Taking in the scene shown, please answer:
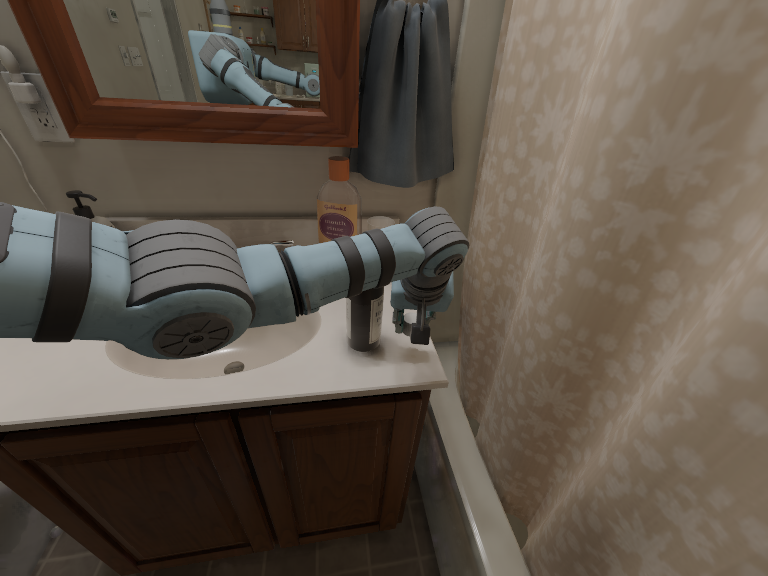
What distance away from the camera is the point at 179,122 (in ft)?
1.902

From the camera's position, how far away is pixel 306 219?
2.722ft

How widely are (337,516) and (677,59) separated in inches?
41.08

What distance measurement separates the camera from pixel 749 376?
0.268m

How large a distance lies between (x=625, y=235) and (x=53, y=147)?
1065 mm

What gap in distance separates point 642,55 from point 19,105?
40.68 inches

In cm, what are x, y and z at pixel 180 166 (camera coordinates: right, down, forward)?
(-46.9, -28.0, 73.1)

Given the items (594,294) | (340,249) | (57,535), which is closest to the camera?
(340,249)

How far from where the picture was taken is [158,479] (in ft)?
1.966

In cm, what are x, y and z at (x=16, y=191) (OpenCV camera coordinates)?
(-81.8, -21.5, 70.6)

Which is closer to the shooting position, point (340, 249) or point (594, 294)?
point (340, 249)

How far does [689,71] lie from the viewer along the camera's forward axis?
311 millimetres

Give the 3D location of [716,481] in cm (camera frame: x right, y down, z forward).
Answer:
(31.5, 18.3, 30.0)

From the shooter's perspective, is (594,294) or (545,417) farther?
(545,417)

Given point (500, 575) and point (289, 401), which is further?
point (500, 575)

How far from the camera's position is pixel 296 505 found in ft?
2.496

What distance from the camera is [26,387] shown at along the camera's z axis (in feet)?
1.605

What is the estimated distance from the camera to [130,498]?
0.620 meters

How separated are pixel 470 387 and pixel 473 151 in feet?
2.157

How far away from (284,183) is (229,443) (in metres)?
0.583

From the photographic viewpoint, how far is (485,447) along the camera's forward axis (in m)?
0.807

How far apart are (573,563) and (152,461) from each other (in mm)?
733

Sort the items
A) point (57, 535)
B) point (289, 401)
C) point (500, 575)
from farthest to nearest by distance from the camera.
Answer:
point (57, 535), point (500, 575), point (289, 401)
